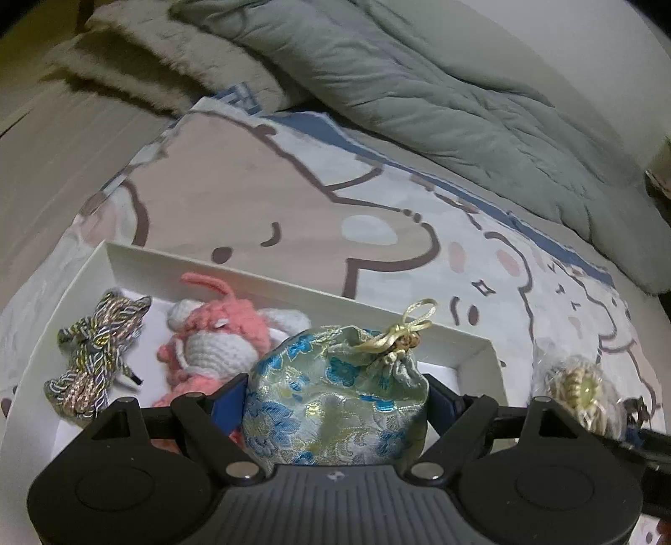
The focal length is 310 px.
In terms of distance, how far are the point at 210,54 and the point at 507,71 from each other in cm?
91.8

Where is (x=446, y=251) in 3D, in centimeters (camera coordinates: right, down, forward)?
(13.3, -6.7, 35.6)

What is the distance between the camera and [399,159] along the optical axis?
0.50m

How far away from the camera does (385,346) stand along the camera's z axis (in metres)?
0.13

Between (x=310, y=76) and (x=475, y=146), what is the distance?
34.6 cm

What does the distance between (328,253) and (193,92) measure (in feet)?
1.14

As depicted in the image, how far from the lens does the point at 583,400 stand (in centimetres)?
12.8

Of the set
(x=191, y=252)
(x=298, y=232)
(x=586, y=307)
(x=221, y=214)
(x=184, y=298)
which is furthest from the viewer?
(x=586, y=307)

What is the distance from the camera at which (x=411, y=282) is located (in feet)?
1.03

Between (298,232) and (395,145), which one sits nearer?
(298,232)

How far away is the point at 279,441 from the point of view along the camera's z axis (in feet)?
0.37

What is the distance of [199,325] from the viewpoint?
16.5cm

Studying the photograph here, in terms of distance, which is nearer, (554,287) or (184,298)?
(184,298)

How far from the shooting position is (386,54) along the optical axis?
18.93 inches

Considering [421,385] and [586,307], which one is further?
[586,307]

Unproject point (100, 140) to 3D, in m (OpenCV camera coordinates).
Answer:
(-0.317, -0.225, 0.287)

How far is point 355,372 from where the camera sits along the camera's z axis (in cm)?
13.1

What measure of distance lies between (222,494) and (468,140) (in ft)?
2.17

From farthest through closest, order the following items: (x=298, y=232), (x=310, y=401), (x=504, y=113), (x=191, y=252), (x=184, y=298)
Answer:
(x=504, y=113) > (x=298, y=232) > (x=191, y=252) > (x=184, y=298) > (x=310, y=401)

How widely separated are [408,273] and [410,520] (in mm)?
288

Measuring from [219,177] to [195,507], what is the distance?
1.041 feet

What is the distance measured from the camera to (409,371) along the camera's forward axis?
0.420 ft

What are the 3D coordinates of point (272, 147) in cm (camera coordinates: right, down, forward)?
(-7.6, -19.1, 33.7)
